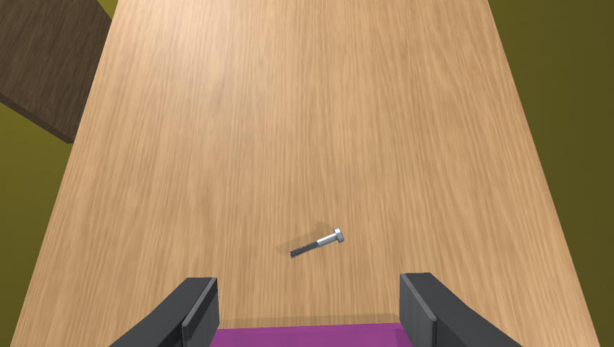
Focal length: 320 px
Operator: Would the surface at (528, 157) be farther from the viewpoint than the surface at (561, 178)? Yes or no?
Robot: No
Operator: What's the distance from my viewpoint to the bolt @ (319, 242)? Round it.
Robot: About 31 cm
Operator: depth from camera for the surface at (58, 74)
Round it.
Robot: About 116 cm
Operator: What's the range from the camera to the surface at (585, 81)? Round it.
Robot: About 121 cm
